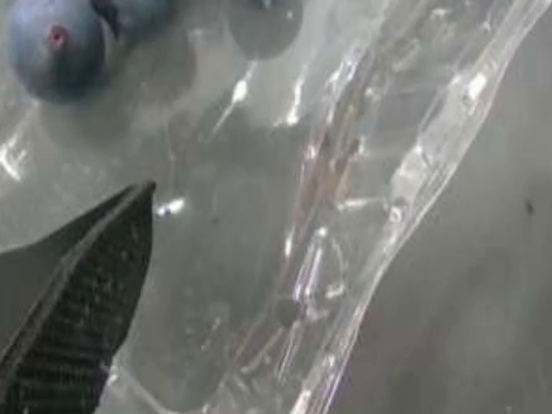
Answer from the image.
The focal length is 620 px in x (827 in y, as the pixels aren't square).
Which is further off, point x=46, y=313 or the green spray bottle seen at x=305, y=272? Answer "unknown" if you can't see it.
unknown
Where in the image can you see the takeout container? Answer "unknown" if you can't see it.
x=341, y=150
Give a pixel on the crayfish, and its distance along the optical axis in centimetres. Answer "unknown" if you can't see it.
unknown
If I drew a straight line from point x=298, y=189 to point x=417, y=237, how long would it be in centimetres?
3.0 centimetres
